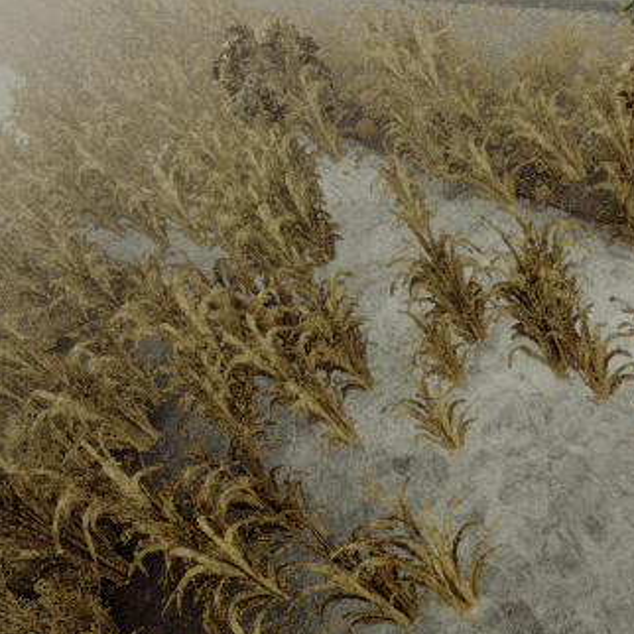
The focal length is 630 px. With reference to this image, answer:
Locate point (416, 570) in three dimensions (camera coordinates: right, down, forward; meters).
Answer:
(0.71, 1.68, 4.40)

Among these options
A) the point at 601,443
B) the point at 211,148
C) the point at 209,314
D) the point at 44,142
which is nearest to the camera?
the point at 601,443

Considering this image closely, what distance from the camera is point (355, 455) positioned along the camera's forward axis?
6490 mm

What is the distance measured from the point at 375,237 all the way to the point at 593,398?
4.00 m

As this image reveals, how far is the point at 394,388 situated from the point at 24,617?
413 centimetres

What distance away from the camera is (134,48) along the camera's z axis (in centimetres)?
1625

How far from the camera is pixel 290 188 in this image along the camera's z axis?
7787mm

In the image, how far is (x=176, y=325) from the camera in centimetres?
686

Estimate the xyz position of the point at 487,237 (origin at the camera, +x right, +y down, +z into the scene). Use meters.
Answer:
(2.12, -0.99, 7.49)

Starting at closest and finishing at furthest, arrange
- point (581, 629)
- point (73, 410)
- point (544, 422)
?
point (581, 629), point (544, 422), point (73, 410)

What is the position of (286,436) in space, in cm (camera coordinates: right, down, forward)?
(-26, 124, 711)

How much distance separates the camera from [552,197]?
709 cm

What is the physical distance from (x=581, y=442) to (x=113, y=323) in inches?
195

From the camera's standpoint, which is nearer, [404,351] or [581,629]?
[581,629]

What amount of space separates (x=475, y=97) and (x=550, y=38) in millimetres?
1602

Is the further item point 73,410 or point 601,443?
point 73,410

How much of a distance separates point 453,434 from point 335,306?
71.3 inches

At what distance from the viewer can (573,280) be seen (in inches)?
222

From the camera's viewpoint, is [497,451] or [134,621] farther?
[134,621]

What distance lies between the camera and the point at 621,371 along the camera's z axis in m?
4.96

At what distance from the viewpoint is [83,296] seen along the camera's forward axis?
8.82m

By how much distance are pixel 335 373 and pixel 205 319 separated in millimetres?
1547

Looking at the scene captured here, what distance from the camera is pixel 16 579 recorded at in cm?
738
